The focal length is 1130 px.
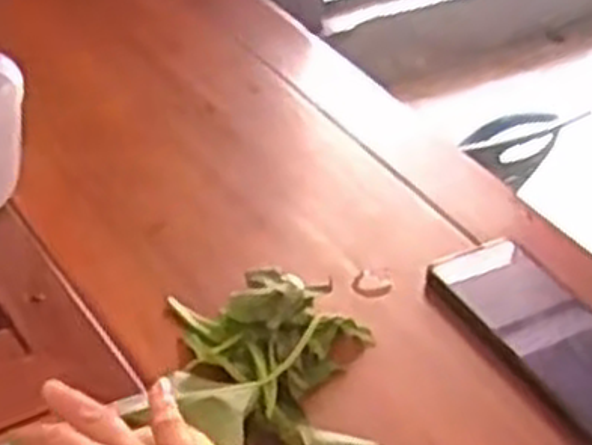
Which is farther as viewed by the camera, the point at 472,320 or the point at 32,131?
the point at 32,131

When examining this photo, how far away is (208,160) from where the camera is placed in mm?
837

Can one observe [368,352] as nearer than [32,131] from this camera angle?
Yes

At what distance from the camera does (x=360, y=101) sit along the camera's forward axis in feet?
3.031

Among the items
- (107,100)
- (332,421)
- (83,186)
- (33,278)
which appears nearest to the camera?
(332,421)

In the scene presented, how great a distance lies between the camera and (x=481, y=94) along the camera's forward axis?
2.424 metres

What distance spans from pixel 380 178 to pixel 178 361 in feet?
0.806

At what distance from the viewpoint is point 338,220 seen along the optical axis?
794 mm

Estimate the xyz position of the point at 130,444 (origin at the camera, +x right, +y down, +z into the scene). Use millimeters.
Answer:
(-71, 95, 492)

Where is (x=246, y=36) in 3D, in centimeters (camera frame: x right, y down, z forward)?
(-4.4, -16.3, 98.3)

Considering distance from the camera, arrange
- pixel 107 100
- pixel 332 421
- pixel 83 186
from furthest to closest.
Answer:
pixel 107 100 → pixel 83 186 → pixel 332 421

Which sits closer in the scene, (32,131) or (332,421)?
(332,421)

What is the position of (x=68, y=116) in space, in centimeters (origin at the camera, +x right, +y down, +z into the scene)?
(-17.2, -8.0, 84.9)

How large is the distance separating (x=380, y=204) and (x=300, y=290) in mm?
167

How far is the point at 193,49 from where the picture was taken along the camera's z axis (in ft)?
3.129

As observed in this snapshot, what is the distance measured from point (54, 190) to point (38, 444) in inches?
11.43

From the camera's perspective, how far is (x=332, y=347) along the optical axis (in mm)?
686

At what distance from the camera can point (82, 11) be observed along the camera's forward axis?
3.245 ft

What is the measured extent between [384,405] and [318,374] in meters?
0.042

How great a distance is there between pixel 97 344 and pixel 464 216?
11.20 inches

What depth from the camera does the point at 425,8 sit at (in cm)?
243.5

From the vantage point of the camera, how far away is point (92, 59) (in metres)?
0.918

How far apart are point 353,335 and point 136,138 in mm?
250
